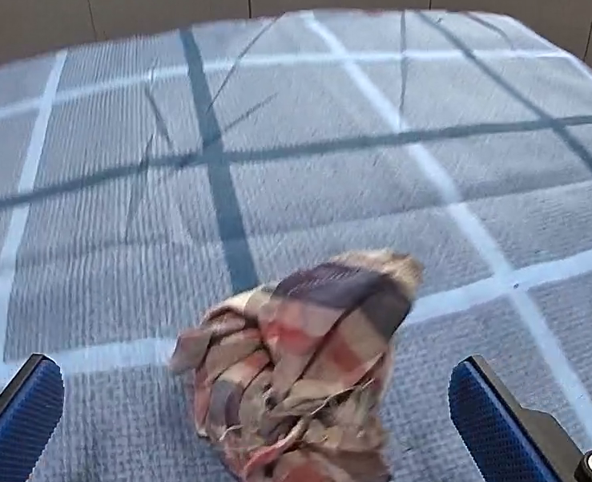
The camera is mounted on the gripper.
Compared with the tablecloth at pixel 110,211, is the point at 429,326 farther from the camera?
no
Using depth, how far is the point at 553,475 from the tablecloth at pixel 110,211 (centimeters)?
20.2
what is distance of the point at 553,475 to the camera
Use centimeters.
7.0
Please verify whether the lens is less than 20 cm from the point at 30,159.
no
